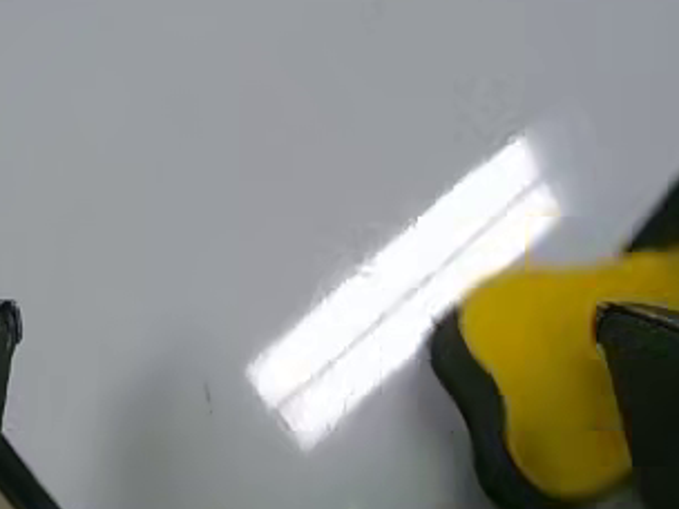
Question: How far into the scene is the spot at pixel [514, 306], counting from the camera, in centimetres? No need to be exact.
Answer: It's roughly 13 cm from the lens.

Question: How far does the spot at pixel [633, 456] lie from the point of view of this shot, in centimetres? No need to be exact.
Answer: It's roughly 10 cm from the lens.

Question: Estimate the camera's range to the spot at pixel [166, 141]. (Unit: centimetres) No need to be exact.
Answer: Around 15 cm.

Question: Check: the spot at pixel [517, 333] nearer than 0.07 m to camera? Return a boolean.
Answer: false

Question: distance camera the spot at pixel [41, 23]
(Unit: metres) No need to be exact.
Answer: The camera is 0.16 m from the spot at pixel [41, 23].

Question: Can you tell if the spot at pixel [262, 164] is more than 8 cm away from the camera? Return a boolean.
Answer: true

